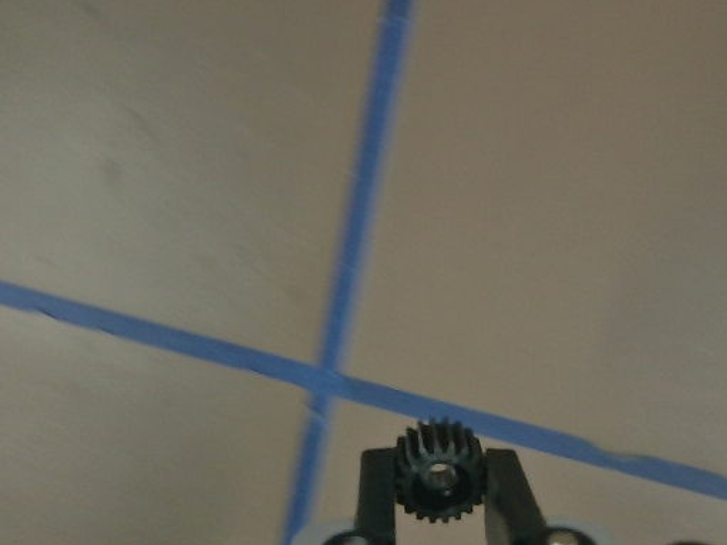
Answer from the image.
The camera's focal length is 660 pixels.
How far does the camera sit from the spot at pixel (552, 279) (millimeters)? 243 millimeters
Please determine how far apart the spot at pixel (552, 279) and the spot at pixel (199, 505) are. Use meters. 0.174 meters
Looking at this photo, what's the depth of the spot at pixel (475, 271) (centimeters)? 24.6 centimeters
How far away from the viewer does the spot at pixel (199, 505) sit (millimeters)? 285 millimeters
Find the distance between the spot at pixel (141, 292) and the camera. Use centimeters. 26.5 centimeters
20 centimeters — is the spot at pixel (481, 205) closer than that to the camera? No
